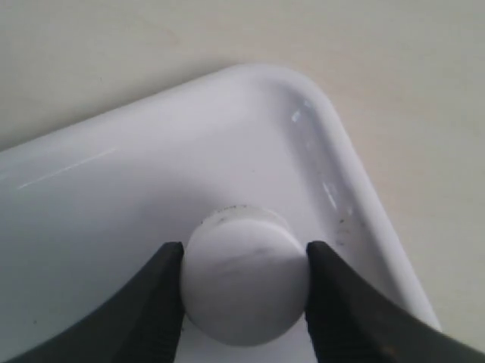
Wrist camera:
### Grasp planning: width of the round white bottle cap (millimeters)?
34 mm

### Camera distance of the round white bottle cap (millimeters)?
95 mm

